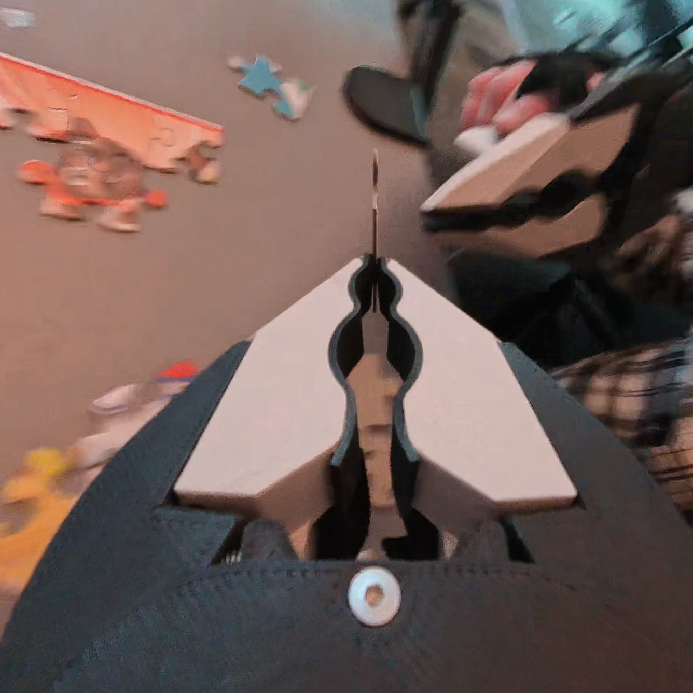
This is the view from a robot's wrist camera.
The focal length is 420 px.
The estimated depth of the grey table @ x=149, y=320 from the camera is 19 cm.
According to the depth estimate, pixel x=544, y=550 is 6 cm from the camera.
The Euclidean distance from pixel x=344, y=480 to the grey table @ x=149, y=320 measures 15 cm.
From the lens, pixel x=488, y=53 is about 183 cm away.
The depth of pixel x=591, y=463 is 7 cm.
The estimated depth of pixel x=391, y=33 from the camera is 33 cm.
